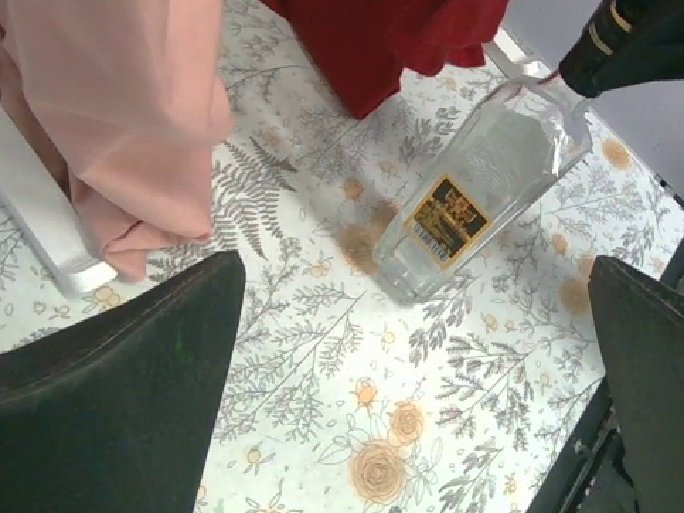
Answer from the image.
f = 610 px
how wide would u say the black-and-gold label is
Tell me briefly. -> Roughly 4.5 cm.
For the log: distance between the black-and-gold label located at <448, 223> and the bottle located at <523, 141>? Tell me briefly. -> Somewhere around 9.0 cm.
